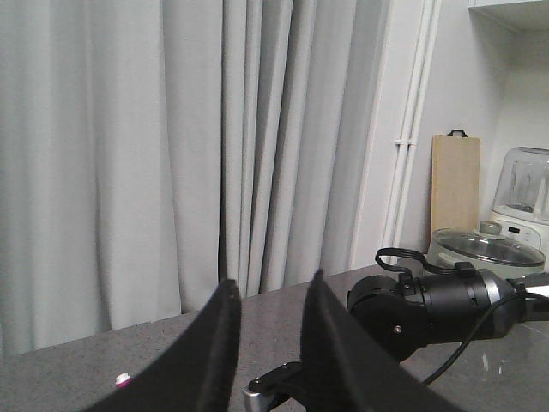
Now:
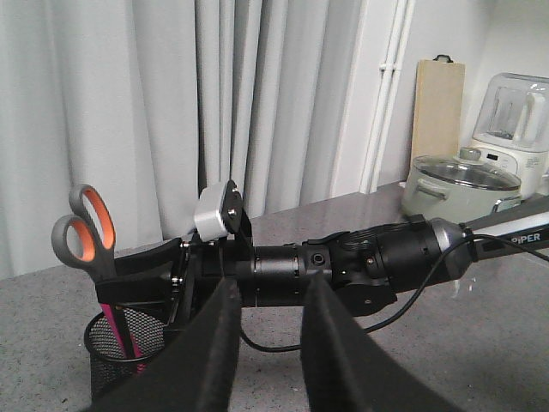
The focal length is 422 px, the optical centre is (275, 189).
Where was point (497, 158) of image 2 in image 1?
[518, 231]
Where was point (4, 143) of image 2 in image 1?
[39, 219]
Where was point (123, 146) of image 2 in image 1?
[149, 221]
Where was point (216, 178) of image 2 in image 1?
[236, 250]
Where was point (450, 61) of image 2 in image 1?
[465, 136]
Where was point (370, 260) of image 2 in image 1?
moved
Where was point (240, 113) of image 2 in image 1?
[260, 188]
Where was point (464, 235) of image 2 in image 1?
moved
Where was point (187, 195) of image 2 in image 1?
[207, 268]
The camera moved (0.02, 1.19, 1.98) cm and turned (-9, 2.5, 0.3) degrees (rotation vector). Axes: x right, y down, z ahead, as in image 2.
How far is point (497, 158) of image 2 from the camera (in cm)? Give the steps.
Match in image 1: (518, 231)
Lens distortion: small
Corrected for the turn = (518, 231) rotated by (9, -2.5, -0.3) degrees = (493, 163)
Shift in y = 163 - 158 = 5 px, too small to triangulate
Depth by eye: about 124.1 cm
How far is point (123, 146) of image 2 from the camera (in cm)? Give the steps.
Match in image 1: (149, 221)
Lens distortion: small
Corrected for the turn = (149, 221) rotated by (9, -2.5, -0.3) degrees = (129, 155)
Shift in y = 155 - 146 = 9 px, too small to triangulate
Depth by eye: about 67.8 cm
